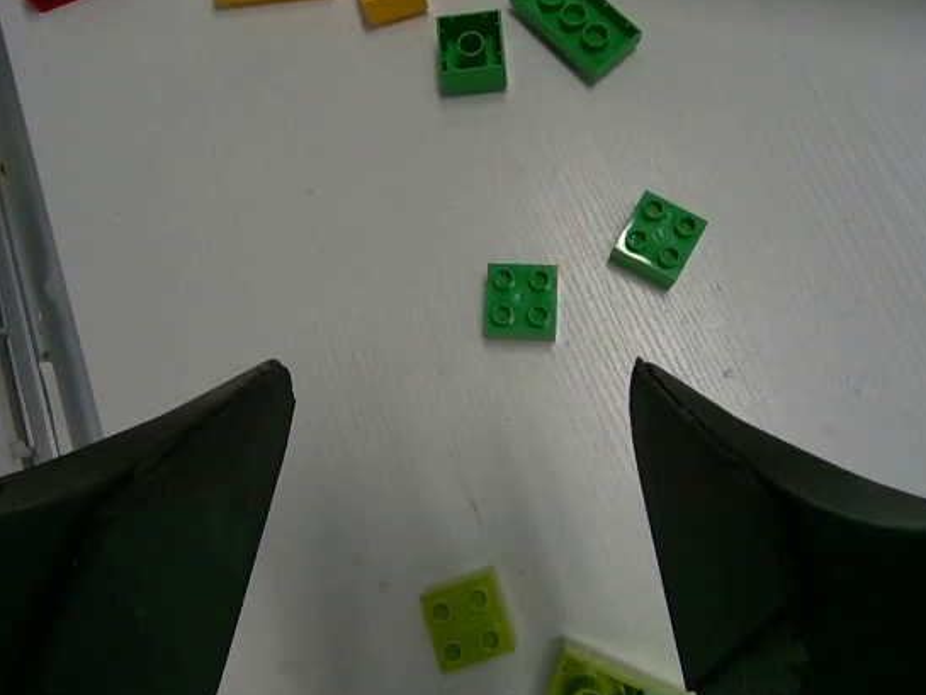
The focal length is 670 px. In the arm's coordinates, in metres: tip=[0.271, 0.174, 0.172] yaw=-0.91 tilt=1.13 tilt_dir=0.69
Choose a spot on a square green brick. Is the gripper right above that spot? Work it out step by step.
Square green brick: pixel (519, 289)
Where the gripper would land: (496, 424)
Offset right in the picture ~ 0.011 m
Offset up in the picture ~ 0.058 m
Picture right, in the arm's axes = (cos(yaw), sin(yaw)) = (cos(-0.91), sin(-0.91)) = (0.614, -0.790)
Picture up, in the arm's axes = (-sin(yaw), cos(yaw)) = (0.790, 0.614)
Move = offset right * picture right + offset up * picture up = 0.011 * (0.614, -0.790) + 0.058 * (0.790, 0.614) = (0.053, 0.027) m
Goal = tip + move = (0.271, 0.174) + (0.053, 0.027) = (0.324, 0.201) m
Distance to move = sqrt(0.053**2 + 0.027**2) = 0.059 m
Lined up (within 0.02 m)? 0.059 >= 0.02, so no
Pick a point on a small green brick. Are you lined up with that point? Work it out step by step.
Small green brick: pixel (663, 233)
Where the gripper would land: (496, 424)
Offset right in the picture ~ 0.075 m
Offset up in the picture ~ 0.082 m
Picture right, in the arm's axes = (cos(yaw), sin(yaw)) = (cos(-0.91), sin(-0.91)) = (0.614, -0.790)
Picture up, in the arm's axes = (-sin(yaw), cos(yaw)) = (0.790, 0.614)
Move = offset right * picture right + offset up * picture up = 0.075 * (0.614, -0.790) + 0.082 * (0.790, 0.614) = (0.111, -0.009) m
Goal = tip + move = (0.271, 0.174) + (0.111, -0.009) = (0.382, 0.165) m
Distance to move = sqrt(0.111**2 + (-0.009)**2) = 0.111 m
Lined up (within 0.02 m)? 0.111 >= 0.02, so no
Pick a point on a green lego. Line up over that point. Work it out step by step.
Green lego: pixel (553, 0)
Where the gripper would land: (496, 424)
Offset right in the picture ~ 0.028 m
Offset up in the picture ~ 0.212 m
Picture right, in the arm's axes = (cos(yaw), sin(yaw)) = (cos(-0.91), sin(-0.91)) = (0.614, -0.790)
Picture up, in the arm's axes = (-sin(yaw), cos(yaw)) = (0.790, 0.614)
Move = offset right * picture right + offset up * picture up = 0.028 * (0.614, -0.790) + 0.212 * (0.790, 0.614) = (0.185, 0.108) m
Goal = tip + move = (0.271, 0.174) + (0.185, 0.108) = (0.456, 0.282) m
Distance to move = sqrt(0.185**2 + 0.108**2) = 0.214 m
Lined up before moving (within 0.02 m)? 0.214 >= 0.02, so no
